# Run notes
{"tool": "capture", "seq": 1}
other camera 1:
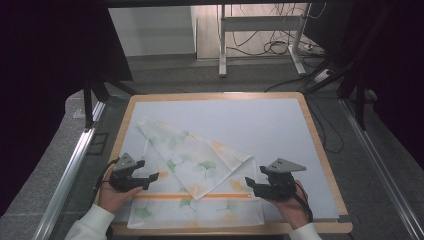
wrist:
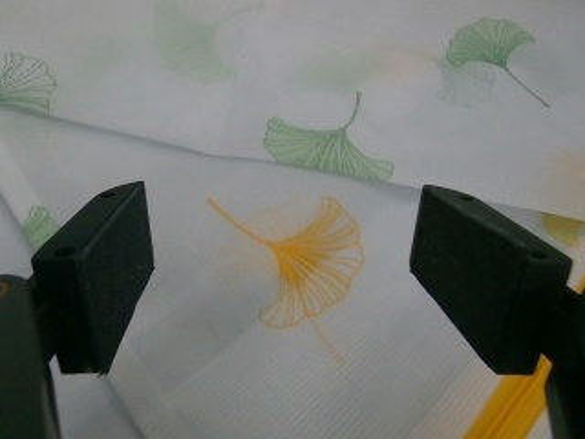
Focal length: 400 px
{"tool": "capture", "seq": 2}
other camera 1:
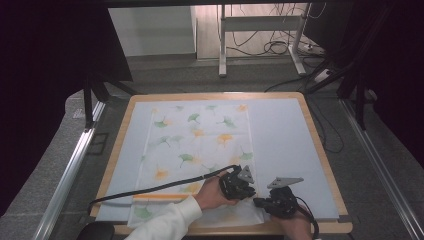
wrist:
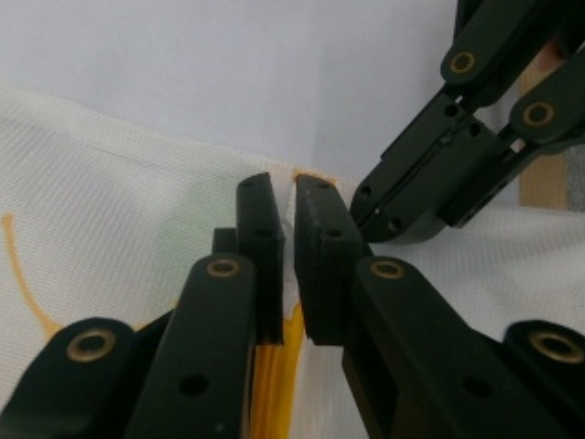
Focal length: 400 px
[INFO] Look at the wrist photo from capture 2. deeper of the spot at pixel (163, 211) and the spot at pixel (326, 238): The spot at pixel (163, 211).
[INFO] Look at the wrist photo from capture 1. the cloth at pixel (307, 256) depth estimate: 14.8 centimeters.
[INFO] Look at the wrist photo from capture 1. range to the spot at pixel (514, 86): 21.7 centimeters.
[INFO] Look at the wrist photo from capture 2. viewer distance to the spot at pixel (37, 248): 10.1 centimeters.
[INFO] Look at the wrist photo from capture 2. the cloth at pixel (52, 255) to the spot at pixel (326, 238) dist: 7.7 centimeters.
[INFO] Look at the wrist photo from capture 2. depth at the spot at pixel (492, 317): 11.7 centimeters.
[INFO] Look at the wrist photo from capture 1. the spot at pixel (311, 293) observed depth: 14.1 centimeters.
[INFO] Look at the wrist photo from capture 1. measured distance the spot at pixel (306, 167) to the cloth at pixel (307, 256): 4.2 centimeters.
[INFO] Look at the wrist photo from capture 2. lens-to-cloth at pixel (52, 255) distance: 10.1 centimeters.
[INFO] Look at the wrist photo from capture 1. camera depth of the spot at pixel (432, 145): 18.7 centimeters.
